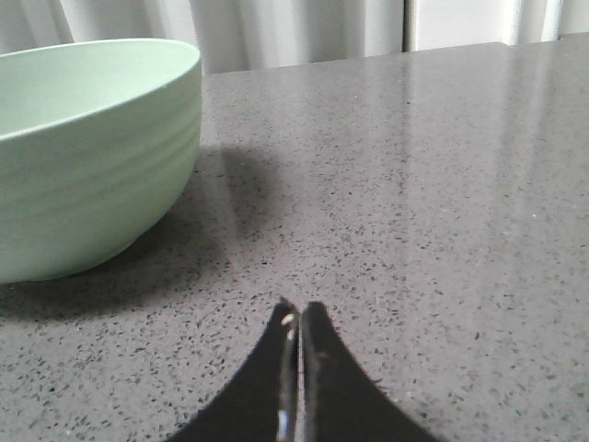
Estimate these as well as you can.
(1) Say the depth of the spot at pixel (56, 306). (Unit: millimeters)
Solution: 229 millimeters
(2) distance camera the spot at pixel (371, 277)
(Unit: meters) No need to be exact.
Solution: 0.23 meters
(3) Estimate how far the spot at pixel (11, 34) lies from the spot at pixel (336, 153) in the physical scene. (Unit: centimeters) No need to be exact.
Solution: 50 centimeters
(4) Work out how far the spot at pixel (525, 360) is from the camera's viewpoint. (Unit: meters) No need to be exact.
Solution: 0.18 meters
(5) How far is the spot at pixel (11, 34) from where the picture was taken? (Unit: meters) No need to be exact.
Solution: 0.59 meters
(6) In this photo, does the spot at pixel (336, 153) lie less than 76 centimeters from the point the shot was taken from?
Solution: yes
